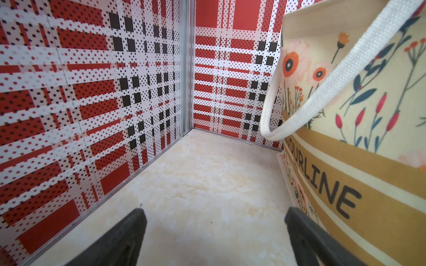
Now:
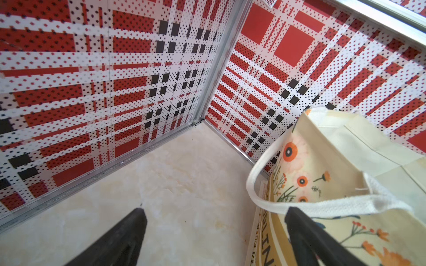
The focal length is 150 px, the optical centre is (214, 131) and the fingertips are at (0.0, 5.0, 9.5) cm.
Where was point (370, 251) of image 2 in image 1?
out of view
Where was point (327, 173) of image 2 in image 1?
[342, 34]
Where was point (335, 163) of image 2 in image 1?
[345, 12]
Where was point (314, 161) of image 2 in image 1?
[320, 44]
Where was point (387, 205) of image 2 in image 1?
out of view
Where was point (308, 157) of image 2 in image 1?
[311, 47]
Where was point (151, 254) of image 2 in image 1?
out of view
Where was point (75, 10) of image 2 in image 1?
out of view
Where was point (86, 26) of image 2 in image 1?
[16, 11]
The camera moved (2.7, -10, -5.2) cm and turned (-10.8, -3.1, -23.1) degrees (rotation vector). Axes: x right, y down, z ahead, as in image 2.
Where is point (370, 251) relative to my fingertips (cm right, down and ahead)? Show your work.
Same point in image 1: out of view, so can't triangulate
Depth ≈ 13.2 cm
Right of the camera ≈ 13.7 cm
Down from the camera ≈ 9.9 cm
Offset = (right, down, depth) - fingertips = (13.7, 9.9, 13.2) - (0.0, 5.0, 9.5) = (13.7, 4.9, 3.7) cm
Between the fingers? no
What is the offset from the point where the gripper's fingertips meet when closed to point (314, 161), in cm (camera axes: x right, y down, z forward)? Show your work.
Same point in image 1: (320, 44)
Lens distortion: small
Without the rotation = (320, 44) rotated by (10.8, 3.1, 23.1) degrees = (382, 58)
Parallax in y = 58 - 161 = -103 px
Pixels from centre = 58 - 131 = -73 px
Depth = (focal length * move down - pixels from centre * move ahead) / parallax = (150 * (-10) - (-73) * (-5.2)) / (-103) = (-1500 - 379.6) / (-103) = -1879.6 / (-103) = 18.2 cm
Right of the camera ≈ 12.0 cm
Down from the camera ≈ 3.4 cm
Offset = (right, down, depth) - fingertips = (12.0, 3.4, 18.2) - (0.0, 5.0, 9.5) = (12.0, -1.6, 8.7) cm
Between the fingers? no
